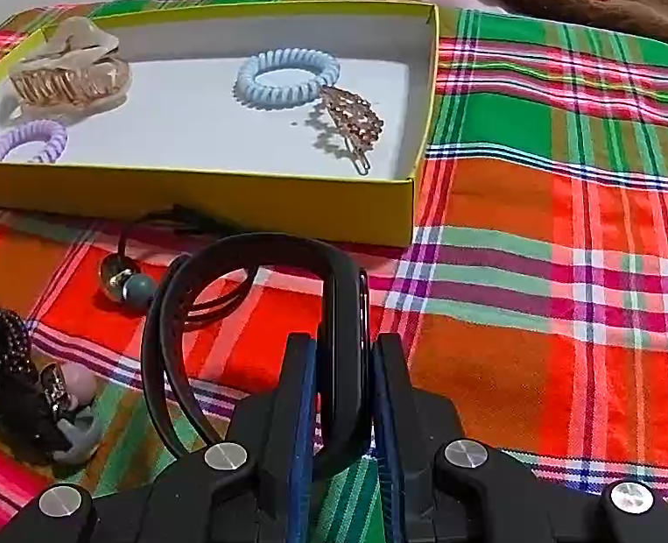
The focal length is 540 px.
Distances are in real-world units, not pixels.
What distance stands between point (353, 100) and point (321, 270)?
0.148 metres

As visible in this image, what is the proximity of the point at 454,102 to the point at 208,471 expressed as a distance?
22.8 centimetres

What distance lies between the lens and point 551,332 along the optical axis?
16.9cm

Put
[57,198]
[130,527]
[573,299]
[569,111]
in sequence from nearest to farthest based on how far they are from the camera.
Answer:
[130,527] → [573,299] → [57,198] → [569,111]

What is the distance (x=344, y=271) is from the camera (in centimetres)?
12.7

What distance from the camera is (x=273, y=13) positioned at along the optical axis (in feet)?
0.942

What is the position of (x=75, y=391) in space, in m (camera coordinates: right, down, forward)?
(-0.084, 0.041, 0.160)

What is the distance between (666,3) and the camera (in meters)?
0.410

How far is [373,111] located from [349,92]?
3.1cm

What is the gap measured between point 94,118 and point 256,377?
0.197 m

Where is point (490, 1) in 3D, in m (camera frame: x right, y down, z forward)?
(0.133, -0.225, 0.401)

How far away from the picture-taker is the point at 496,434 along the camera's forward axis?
0.149 meters

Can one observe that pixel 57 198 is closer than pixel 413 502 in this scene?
No

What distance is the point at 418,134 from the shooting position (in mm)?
240

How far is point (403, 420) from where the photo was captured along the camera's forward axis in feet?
0.296

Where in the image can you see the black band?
(254,320)

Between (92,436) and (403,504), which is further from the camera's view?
(92,436)

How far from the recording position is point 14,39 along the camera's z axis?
387 millimetres
